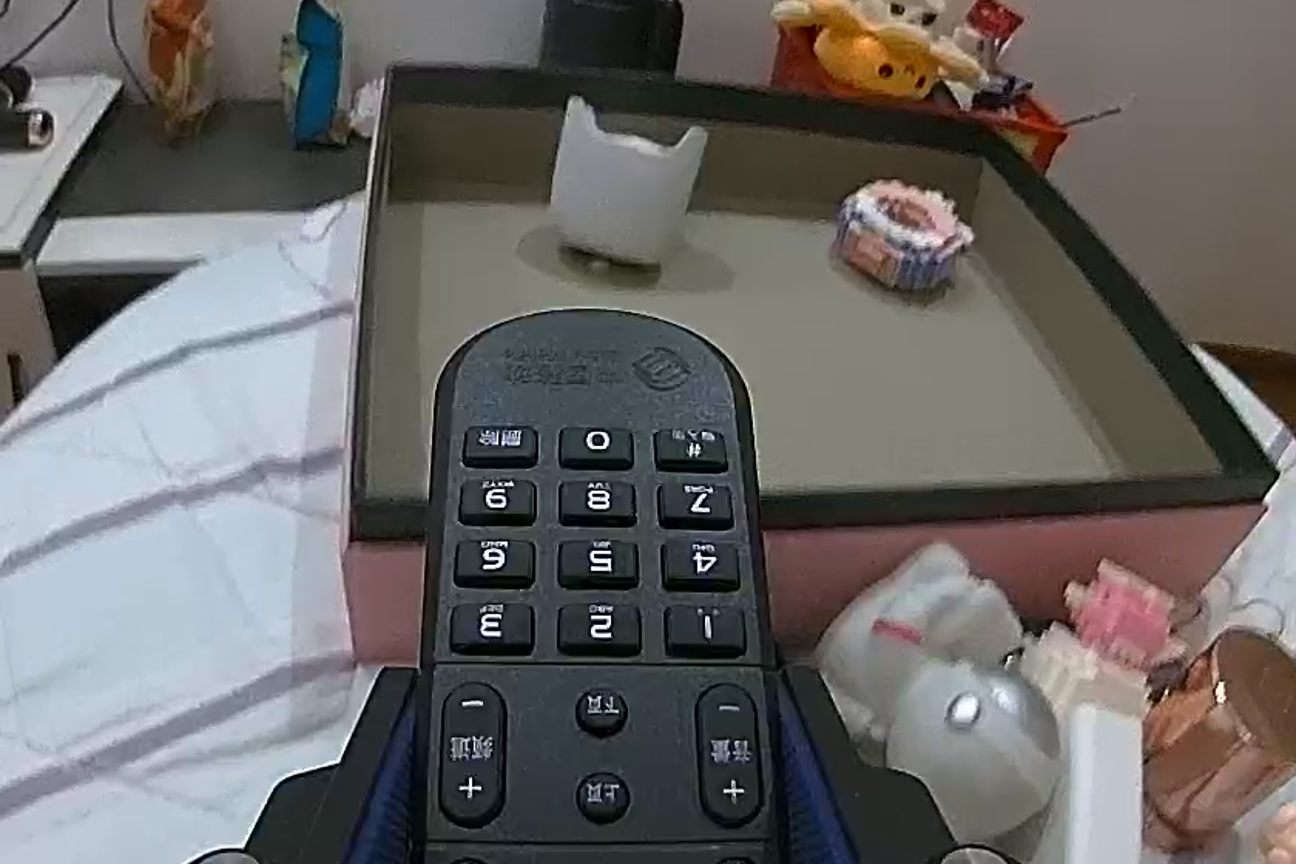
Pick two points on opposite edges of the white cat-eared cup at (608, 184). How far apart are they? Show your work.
Actual size ≈ 5.2 cm
Edges: (553, 171), (688, 203)
Apparent size = √((688 − 553)² + (203 − 171)²) = 139 px
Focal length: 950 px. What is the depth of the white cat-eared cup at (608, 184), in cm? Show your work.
Distance = focal length × actual size ÷ apparent size = 950 × 5.2 ÷ 139 = 35.5 cm
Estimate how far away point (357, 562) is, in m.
0.205
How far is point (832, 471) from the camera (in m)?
0.300
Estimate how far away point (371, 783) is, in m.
0.091
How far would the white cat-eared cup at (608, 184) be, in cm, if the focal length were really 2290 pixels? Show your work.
Distance = focal length × actual size ÷ apparent size = 2290 × 5.2 ÷ 139 = 85.7 cm
